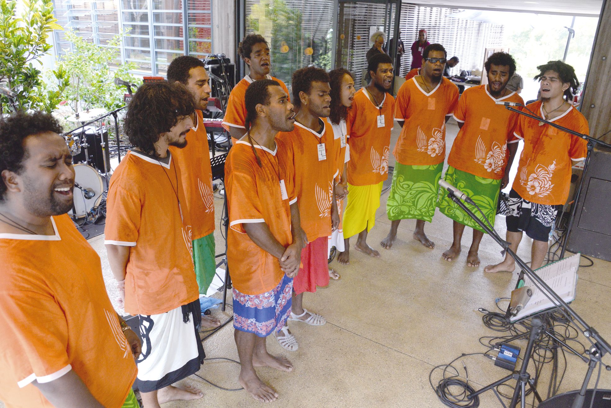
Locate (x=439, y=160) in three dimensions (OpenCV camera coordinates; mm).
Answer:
(1171, -380, 3740)

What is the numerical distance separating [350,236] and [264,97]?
76.4 inches

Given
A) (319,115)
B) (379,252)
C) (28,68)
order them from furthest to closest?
(379,252)
(28,68)
(319,115)

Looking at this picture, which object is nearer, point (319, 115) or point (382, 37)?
point (319, 115)

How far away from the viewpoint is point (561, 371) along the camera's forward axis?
8.41 feet

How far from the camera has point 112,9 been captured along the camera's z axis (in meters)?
6.93

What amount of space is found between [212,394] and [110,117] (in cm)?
575

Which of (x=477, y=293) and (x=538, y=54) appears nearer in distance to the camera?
(x=477, y=293)

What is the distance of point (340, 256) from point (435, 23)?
1129 cm

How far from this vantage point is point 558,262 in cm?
199

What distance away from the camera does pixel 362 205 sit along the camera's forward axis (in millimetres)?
3553

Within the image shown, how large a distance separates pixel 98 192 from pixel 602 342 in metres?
4.21

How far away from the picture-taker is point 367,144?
3355 mm

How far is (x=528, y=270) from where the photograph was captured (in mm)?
1629

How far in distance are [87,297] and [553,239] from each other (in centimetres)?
443

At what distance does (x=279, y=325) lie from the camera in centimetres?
228

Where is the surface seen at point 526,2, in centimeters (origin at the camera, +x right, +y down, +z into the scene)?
(443, -404, 862)

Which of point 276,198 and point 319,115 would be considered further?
point 319,115

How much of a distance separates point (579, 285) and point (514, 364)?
144 cm

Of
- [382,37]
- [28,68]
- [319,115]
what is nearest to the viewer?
[319,115]

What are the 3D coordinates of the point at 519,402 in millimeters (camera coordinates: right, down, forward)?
(1143, 1060, 2289)

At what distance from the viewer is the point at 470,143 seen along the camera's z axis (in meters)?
3.45

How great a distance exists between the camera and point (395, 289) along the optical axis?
331 centimetres
